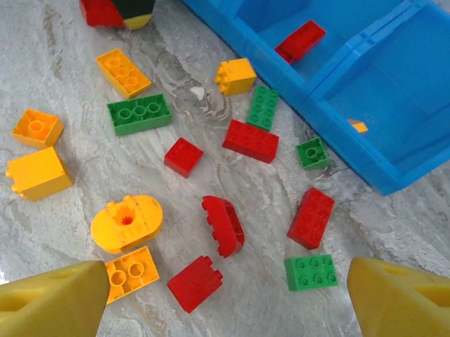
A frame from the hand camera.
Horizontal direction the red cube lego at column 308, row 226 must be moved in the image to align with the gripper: left.
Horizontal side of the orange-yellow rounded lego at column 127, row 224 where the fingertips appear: right
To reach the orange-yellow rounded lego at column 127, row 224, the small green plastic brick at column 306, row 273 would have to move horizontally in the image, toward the left.
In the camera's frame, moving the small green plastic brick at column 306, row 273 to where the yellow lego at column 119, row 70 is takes 20.7 centimetres to the left, 22.3 centimetres up and 4.2 centimetres forward.
